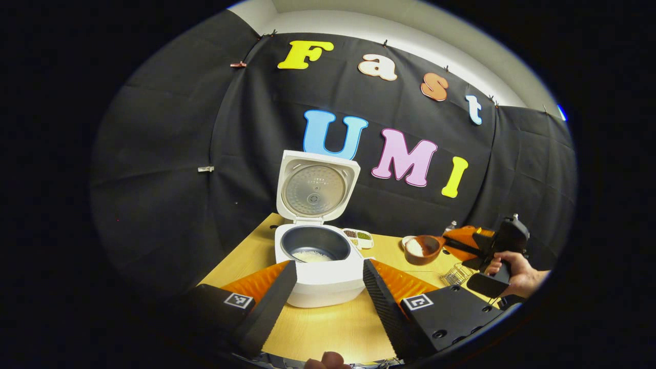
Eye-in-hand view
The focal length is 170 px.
In the real scene, the point at (385, 182) and the point at (461, 155) are separated by 59 centimeters, point to point.
The point at (238, 259) has a depth from the camera of 46 centimeters.
The vector from the point at (312, 143) to the point at (426, 178) has a length of 68 centimeters.
From the point at (238, 259) to the point at (221, 172) it is 59 centimeters.
The point at (461, 155) has a depth from the camera of 78 centimeters.
